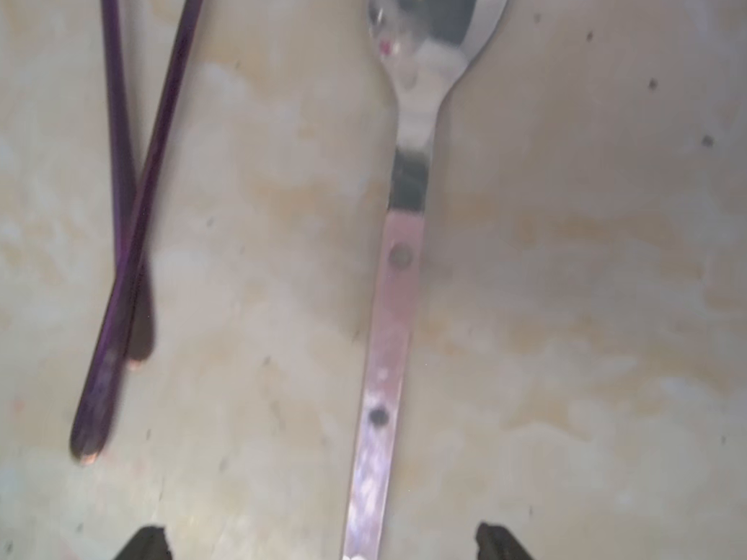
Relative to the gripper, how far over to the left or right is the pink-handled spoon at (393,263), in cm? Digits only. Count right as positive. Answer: 1.3
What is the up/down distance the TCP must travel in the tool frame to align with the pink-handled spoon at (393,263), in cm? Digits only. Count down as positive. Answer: -1.7
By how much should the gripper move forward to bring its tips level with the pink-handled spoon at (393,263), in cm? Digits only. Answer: 6.7
